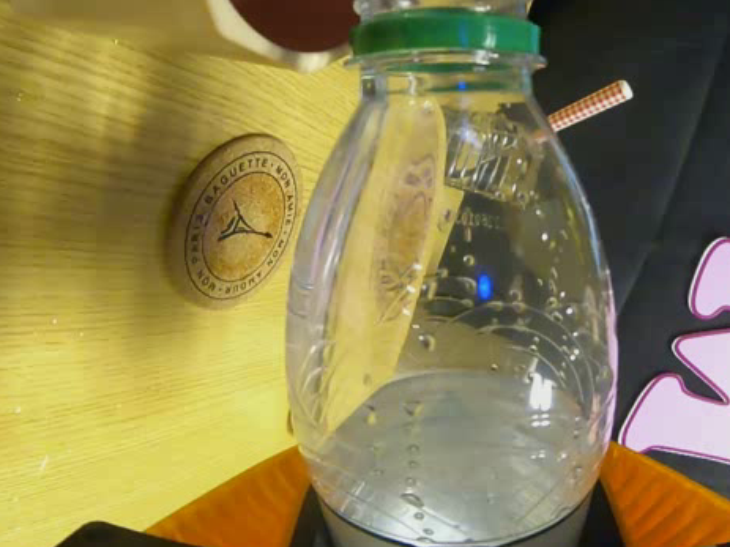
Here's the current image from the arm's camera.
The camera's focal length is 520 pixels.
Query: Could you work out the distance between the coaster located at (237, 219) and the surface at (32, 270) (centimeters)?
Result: Approximately 11.3 centimeters.
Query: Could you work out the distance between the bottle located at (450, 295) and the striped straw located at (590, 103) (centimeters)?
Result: Approximately 27.3 centimeters.
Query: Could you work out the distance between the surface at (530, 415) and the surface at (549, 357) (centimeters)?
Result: Approximately 1.2 centimeters.
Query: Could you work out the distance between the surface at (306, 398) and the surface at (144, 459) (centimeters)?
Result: Approximately 21.4 centimeters.
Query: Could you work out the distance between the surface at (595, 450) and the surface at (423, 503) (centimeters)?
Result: Approximately 3.6 centimeters.
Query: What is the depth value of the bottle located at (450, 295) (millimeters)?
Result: Close to 79 millimeters.
